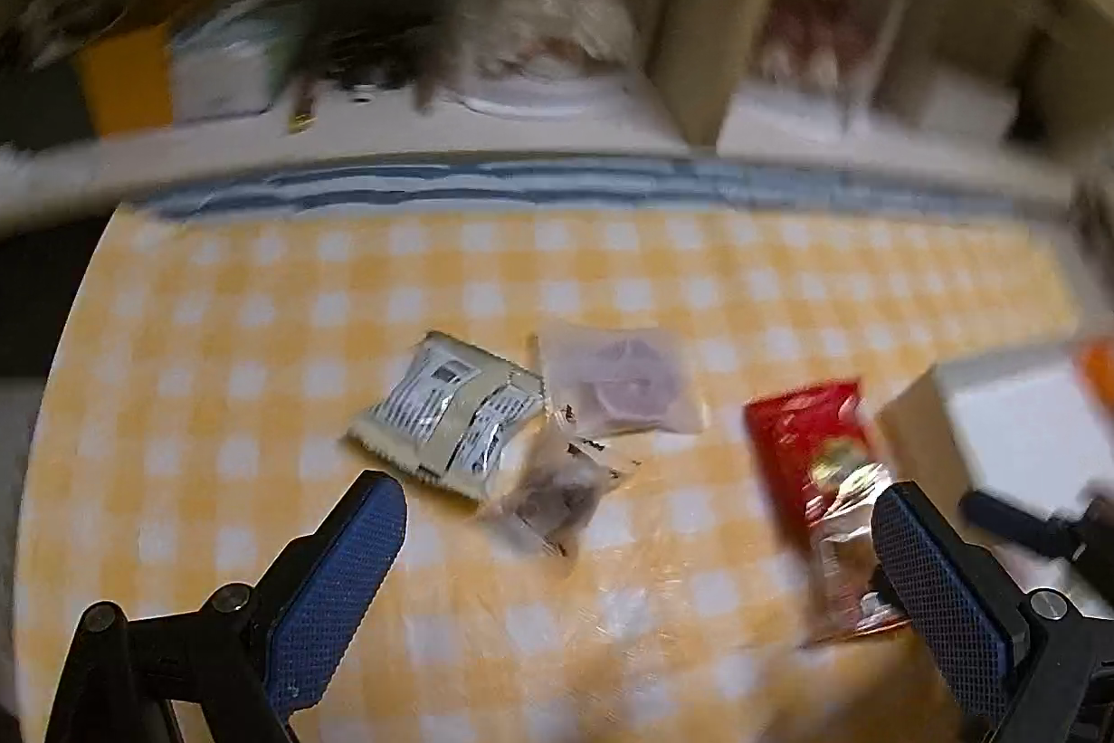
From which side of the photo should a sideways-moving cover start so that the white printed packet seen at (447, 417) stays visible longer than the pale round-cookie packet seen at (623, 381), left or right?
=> Right
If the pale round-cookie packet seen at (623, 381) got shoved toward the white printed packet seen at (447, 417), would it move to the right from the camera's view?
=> No
